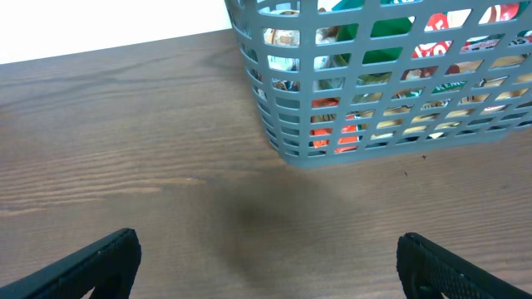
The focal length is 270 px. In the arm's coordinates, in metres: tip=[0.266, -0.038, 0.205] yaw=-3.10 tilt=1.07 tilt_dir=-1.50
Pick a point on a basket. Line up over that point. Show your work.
Basket: at (401, 87)
Where the gripper would land: below the image
Gap right in the image ≈ 0.108 m
Gap up in the image ≈ 0.143 m
Image right, in the arm's axes = (cos(yaw), sin(yaw)) = (cos(-3.10), sin(-3.10)) = (-0.999, -0.042)
Image up, in the arm's axes = (-sin(yaw), cos(yaw)) = (0.042, -0.999)
Move = gap right · image right + gap up · image up = 0.108 · (-0.999, -0.042) + 0.143 · (0.042, -0.999) = (-0.102, -0.147) m
Target = tip + move = (0.266, -0.038) + (-0.102, -0.147) = (0.164, -0.185) m
Length of the move = √((-0.102)² + (-0.147)²) = 0.179 m
Lined up before the move (within 0.02 m)? 0.179 ≥ 0.02, so no
